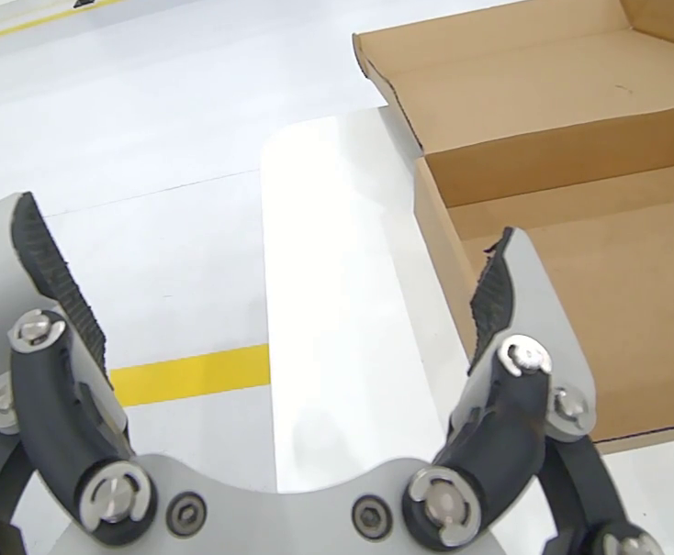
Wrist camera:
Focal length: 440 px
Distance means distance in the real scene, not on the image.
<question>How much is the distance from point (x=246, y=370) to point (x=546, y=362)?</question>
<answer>approximately 103.5 cm</answer>
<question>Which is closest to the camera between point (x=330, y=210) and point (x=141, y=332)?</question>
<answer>point (x=330, y=210)</answer>
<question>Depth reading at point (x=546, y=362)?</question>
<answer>approximately 9.4 cm</answer>
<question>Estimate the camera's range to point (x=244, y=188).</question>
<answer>approximately 139.1 cm</answer>
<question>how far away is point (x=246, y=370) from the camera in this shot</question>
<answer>approximately 107.5 cm</answer>
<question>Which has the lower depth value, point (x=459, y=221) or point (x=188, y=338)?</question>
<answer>point (x=459, y=221)</answer>
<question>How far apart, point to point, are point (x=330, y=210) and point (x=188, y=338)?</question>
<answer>approximately 83.3 cm</answer>
